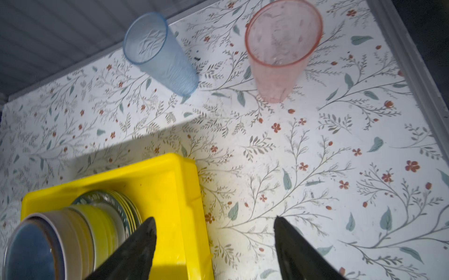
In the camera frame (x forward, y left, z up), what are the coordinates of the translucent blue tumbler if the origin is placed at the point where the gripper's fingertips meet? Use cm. [13.7, 8.3, 16.5]
